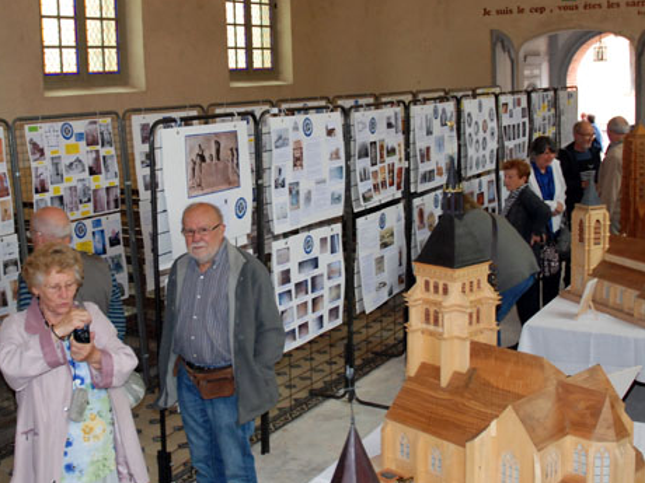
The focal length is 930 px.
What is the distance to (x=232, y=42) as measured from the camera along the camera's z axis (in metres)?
14.8

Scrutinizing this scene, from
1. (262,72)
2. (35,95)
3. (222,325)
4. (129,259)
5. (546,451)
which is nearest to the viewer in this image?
(546,451)

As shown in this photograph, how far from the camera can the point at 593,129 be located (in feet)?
34.6

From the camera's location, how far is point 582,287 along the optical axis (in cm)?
554

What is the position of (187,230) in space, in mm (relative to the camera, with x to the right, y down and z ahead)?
(-584, -49, 3976)

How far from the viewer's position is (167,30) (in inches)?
506

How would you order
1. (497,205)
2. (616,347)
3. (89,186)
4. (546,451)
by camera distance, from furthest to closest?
(497,205), (89,186), (616,347), (546,451)

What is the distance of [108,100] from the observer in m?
12.0

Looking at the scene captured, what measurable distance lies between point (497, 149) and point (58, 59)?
19.8 feet

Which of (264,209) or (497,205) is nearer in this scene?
(264,209)

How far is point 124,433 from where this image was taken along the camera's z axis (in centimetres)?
353

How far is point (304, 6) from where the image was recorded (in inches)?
641

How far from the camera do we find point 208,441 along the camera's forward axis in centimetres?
413

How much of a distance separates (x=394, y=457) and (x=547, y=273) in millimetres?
4523

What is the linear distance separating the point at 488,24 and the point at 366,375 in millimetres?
9664

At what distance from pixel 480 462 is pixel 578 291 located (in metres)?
3.07

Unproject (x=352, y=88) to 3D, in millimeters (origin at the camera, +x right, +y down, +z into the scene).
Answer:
(515, -2662, 16342)

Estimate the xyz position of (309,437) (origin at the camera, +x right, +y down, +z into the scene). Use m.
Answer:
(-0.08, 1.22, 5.74)

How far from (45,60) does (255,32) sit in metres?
4.74

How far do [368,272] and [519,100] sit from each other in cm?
416

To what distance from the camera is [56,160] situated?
225 inches

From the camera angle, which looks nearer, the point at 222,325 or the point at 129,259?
the point at 222,325

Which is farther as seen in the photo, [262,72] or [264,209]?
[262,72]
